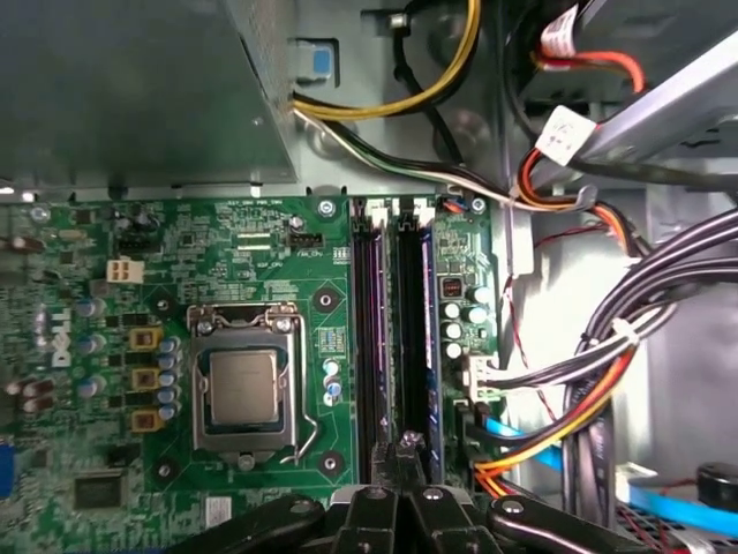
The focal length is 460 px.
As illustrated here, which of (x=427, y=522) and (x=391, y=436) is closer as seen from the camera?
(x=427, y=522)

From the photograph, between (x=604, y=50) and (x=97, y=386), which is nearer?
(x=604, y=50)

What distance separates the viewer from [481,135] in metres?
0.232

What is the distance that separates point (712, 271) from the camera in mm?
151

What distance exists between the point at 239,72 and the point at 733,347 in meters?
0.276

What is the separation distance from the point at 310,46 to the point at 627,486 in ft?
0.814

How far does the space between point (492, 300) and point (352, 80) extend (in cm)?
13.2

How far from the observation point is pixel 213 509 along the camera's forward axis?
20.7cm

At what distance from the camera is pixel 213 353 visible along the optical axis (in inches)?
8.10

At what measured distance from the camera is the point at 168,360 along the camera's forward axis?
202 millimetres

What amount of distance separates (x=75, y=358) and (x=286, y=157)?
13.4cm

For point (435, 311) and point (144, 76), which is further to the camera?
point (435, 311)

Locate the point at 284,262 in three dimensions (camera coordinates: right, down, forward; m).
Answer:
(-0.039, -0.010, 0.215)

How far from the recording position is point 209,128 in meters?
0.155

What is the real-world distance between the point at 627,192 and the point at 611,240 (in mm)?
53

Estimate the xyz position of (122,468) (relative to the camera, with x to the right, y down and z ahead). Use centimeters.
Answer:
(-11.1, 8.4, 20.6)

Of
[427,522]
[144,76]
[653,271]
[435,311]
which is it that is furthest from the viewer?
[435,311]

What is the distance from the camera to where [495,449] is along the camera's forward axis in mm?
187

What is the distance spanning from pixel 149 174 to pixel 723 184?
227 mm

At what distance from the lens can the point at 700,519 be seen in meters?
0.179

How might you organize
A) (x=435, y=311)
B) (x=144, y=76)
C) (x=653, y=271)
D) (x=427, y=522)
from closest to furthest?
(x=427, y=522) < (x=144, y=76) < (x=653, y=271) < (x=435, y=311)

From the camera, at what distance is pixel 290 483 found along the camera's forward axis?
20.9 centimetres

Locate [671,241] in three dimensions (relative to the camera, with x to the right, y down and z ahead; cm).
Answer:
(11.1, -1.5, 16.6)
